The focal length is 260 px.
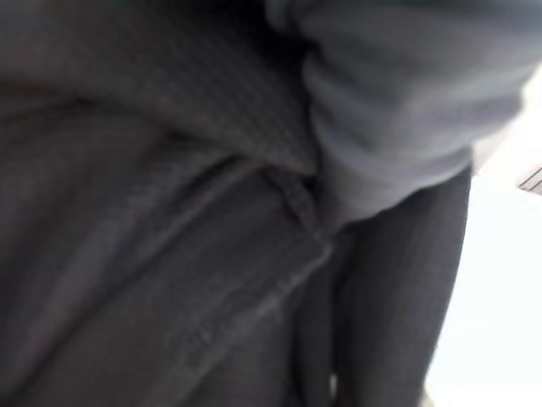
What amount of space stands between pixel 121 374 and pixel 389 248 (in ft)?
0.34

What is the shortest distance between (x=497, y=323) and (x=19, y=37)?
0.48 meters

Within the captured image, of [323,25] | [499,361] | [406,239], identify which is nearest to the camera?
[323,25]

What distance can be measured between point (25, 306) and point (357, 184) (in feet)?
0.35

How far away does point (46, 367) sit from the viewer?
0.268 feet

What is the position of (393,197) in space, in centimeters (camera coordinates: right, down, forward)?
(3.1, -0.5, 7.0)

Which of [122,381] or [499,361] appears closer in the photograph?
[122,381]

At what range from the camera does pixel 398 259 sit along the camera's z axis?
0.274 feet

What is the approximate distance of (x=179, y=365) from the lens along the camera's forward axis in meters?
0.10

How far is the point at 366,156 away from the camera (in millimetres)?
62

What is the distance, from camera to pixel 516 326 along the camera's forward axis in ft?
1.06

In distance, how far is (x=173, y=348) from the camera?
3.74 inches

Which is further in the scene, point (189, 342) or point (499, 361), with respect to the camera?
point (499, 361)

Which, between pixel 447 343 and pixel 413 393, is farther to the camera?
pixel 447 343

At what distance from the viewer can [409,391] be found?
10.3 centimetres

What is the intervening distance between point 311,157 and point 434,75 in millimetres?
38

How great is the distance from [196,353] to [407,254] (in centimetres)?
8.0

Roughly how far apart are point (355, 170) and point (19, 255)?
0.11 meters

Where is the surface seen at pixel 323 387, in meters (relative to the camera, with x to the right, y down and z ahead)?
(0.018, 0.064, 0.099)

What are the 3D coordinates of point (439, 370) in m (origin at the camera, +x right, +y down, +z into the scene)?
(0.184, 0.173, 0.295)

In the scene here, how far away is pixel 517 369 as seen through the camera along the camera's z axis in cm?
28.0

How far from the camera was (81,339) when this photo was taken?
91mm

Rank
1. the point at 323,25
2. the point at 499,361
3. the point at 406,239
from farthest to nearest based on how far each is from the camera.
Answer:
the point at 499,361, the point at 406,239, the point at 323,25
